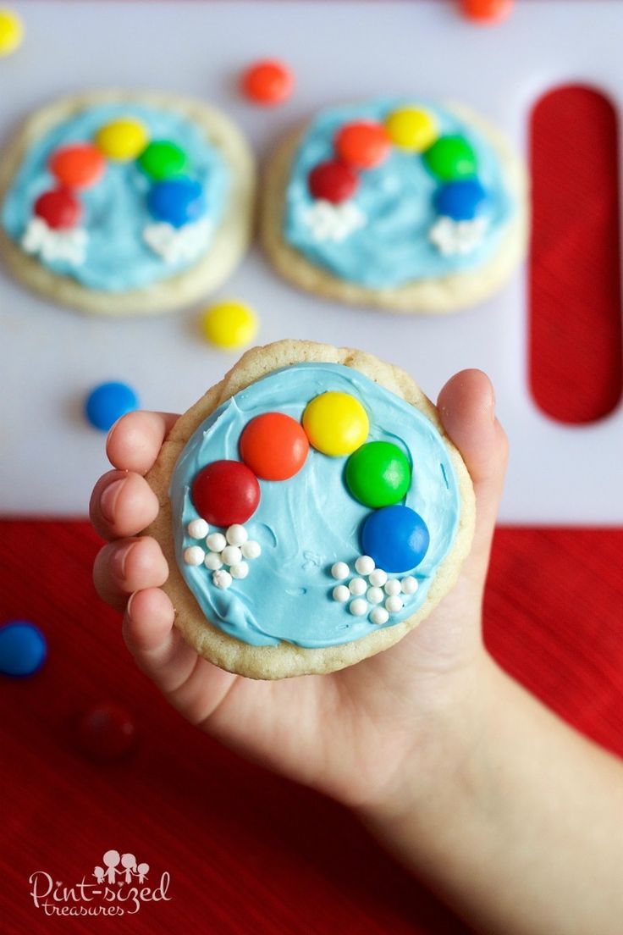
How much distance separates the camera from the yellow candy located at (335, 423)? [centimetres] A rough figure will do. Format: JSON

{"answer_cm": 31}

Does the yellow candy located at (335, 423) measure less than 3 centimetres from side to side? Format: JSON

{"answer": true}

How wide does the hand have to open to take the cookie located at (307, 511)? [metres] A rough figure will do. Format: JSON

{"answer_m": 0.07}

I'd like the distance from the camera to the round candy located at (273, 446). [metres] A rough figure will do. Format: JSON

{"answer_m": 0.30}

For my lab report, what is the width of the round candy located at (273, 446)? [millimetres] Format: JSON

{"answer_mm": 14}

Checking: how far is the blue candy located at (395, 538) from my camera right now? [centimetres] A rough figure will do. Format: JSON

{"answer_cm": 30}

